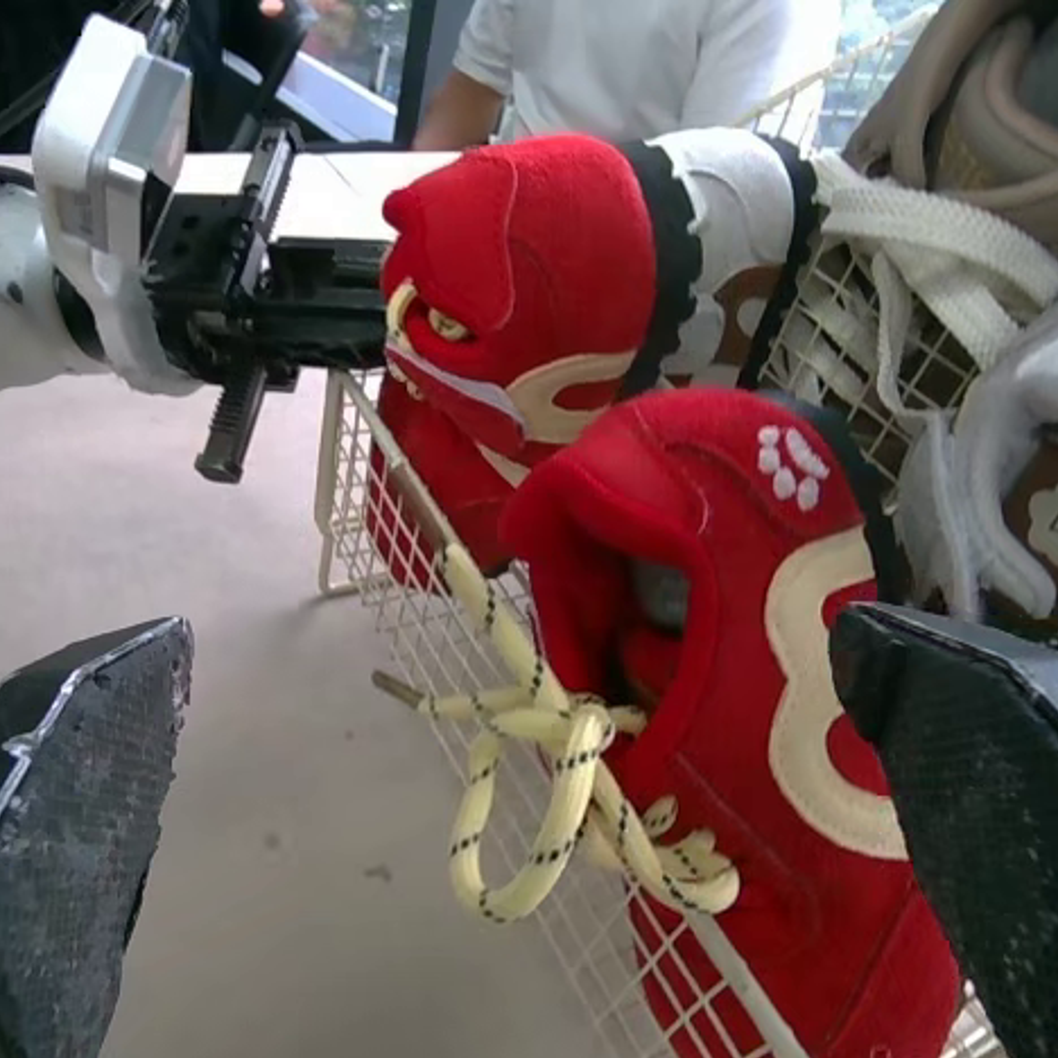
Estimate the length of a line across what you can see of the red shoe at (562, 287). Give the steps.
Physical size: about 13.1 cm
Edges: (389, 426), (753, 136)
Size in the image = sqrt((753 - 389)^2 + (426 - 136)^2) = 465 px
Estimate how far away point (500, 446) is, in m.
0.239
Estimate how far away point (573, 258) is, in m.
0.212
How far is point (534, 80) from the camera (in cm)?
105.9
